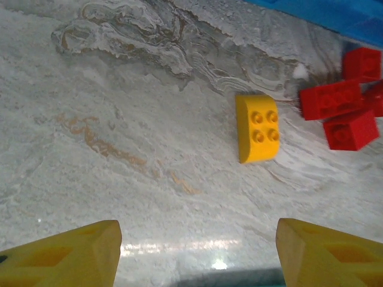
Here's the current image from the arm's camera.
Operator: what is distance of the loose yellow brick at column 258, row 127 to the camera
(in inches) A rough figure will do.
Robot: 8 in.
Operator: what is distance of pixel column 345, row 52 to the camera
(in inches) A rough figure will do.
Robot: 11 in.
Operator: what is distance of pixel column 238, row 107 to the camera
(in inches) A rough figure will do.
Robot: 8 in.
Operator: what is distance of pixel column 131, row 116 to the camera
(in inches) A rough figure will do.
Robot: 7 in.
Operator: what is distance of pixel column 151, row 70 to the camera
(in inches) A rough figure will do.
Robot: 7 in.
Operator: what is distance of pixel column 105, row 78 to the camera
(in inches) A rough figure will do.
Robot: 7 in.
